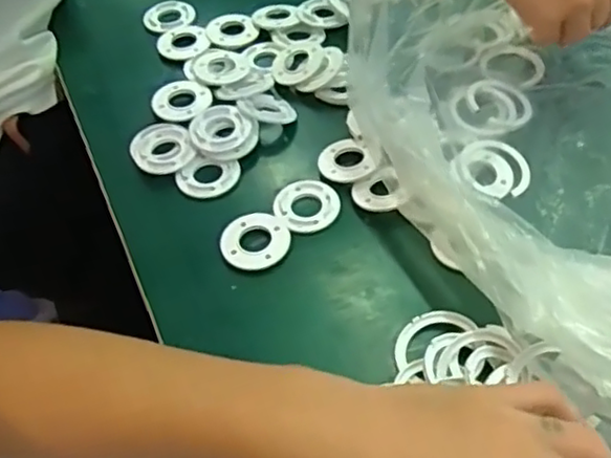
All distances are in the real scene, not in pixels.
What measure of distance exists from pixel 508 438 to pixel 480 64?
36.3cm

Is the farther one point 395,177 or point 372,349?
point 395,177

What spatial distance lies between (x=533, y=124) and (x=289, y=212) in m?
0.197

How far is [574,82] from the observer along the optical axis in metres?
0.526

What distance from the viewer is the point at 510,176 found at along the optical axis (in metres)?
0.467

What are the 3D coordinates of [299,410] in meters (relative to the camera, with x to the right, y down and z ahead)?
(-0.002, 0.076, 0.286)

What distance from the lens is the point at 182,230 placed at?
0.462 meters

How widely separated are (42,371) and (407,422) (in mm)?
176

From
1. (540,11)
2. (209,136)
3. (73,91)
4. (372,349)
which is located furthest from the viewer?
(73,91)

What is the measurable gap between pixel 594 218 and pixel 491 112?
0.111 metres

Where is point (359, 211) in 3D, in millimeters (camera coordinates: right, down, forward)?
(37, -12, 462)

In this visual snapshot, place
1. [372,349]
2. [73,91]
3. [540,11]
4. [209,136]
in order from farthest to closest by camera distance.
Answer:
[73,91]
[209,136]
[540,11]
[372,349]

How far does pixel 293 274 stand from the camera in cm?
43.7

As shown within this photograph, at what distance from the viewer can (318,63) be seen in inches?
21.12

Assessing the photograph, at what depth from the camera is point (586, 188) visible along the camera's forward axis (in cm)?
46.3

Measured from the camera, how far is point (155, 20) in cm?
60.7

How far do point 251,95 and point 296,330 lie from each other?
0.648 feet

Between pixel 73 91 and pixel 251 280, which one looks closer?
pixel 251 280

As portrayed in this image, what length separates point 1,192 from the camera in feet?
2.039

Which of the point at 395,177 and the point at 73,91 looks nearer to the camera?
the point at 395,177

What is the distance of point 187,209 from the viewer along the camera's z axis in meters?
0.476

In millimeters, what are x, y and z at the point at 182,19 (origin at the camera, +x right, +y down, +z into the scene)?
(-109, -187, 612)

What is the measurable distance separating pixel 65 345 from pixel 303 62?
0.296 meters
